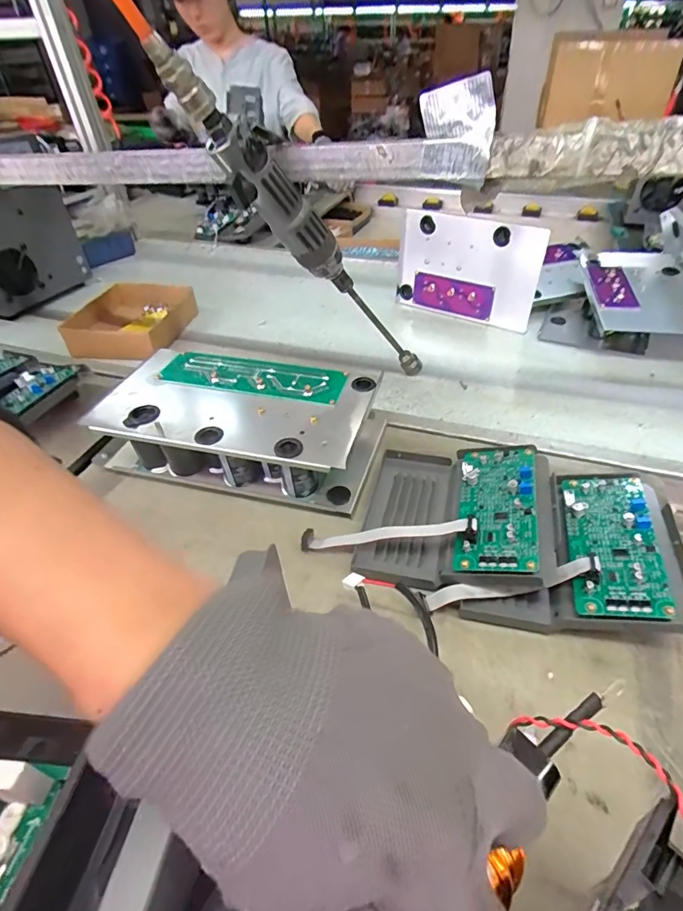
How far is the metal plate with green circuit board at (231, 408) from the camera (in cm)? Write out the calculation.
Opposite edges: (107, 395), (362, 425)
Physical size ≈ 26.7 cm
Size in the image = sqrt((362 - 107)^2 + (425 - 395)^2) = 257 px
Focal length ≈ 460 px
Distance = focal length * physical size / size in the image = 460 * 26.7 / 257 = 47.8 cm
